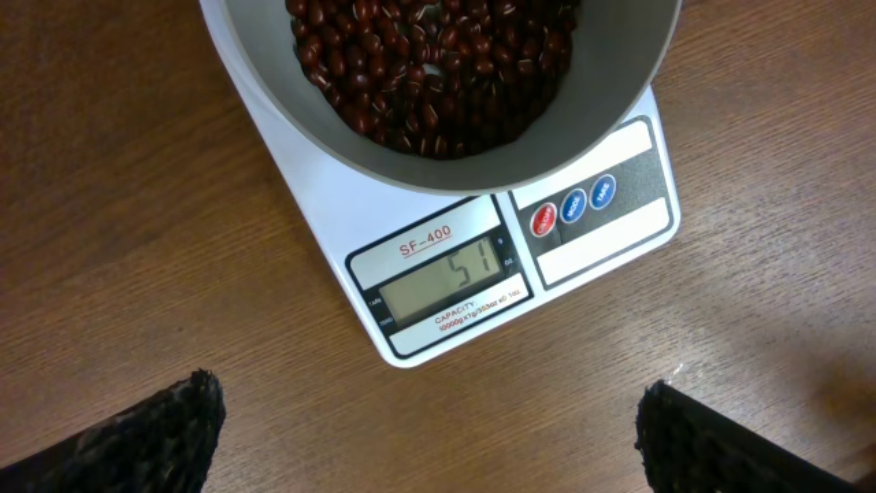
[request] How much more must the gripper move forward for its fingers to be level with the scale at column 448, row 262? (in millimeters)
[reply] 98 millimeters along the approach axis.
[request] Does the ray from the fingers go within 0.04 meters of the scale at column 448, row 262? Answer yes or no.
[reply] yes
